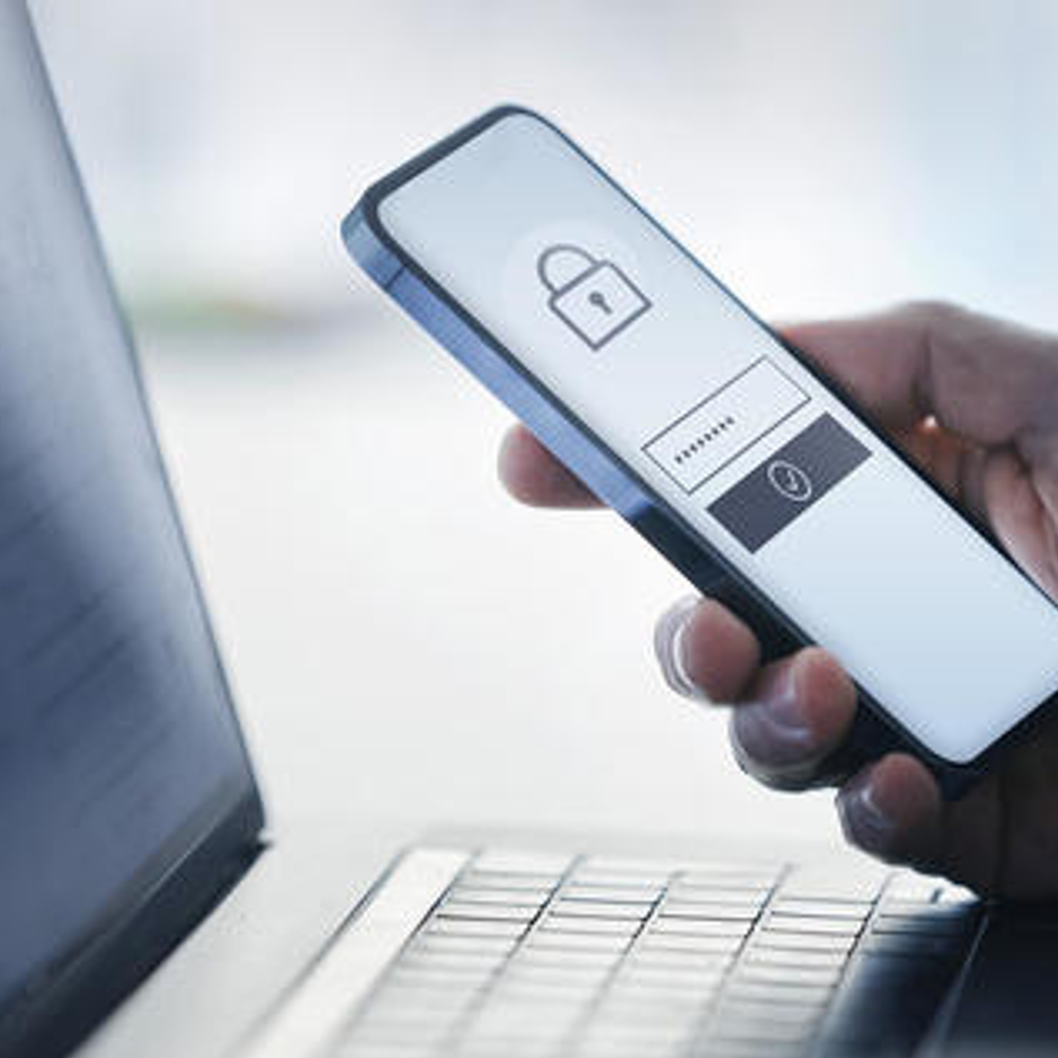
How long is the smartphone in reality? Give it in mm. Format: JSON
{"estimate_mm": 149}
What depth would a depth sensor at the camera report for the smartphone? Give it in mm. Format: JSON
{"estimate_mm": 723}
